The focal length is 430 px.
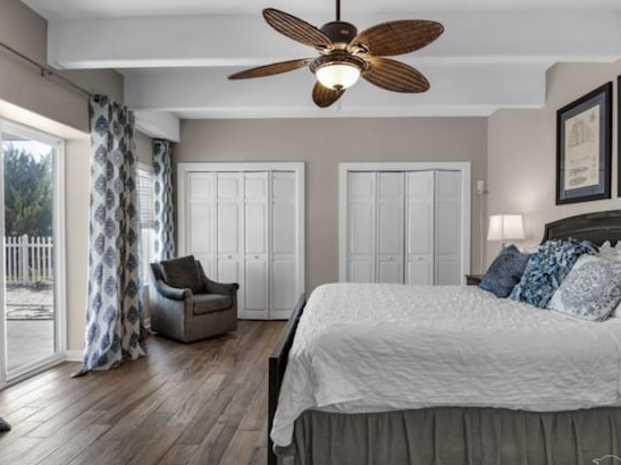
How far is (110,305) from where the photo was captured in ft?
12.5

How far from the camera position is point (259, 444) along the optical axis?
2.39 metres

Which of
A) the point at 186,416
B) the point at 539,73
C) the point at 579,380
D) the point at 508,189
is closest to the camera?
the point at 579,380

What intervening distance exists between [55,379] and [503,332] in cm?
335

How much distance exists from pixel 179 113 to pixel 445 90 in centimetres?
318

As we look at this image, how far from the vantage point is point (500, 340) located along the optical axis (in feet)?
6.28

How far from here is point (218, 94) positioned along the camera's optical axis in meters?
4.24

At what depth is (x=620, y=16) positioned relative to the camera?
2951 millimetres

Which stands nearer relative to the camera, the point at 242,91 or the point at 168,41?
the point at 168,41

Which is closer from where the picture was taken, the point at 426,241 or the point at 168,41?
the point at 168,41

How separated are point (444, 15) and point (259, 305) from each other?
3.92m

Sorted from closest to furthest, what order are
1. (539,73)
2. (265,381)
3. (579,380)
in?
(579,380), (265,381), (539,73)

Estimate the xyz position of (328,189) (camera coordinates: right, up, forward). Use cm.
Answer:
(23, 55, 559)

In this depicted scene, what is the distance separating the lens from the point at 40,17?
3151 millimetres

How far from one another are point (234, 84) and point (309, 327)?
2.90 m

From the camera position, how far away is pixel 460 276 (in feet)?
18.1

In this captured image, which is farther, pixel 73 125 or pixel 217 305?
pixel 217 305

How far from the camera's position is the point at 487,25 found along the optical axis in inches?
119

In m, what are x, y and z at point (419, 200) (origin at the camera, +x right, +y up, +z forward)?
(1.39, 0.41, 5.52)

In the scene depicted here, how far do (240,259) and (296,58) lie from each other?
10.1ft

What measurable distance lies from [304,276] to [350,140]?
6.06 feet

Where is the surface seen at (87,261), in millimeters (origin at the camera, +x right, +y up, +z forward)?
(-1996, -261, 3889)

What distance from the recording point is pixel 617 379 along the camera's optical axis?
1831mm
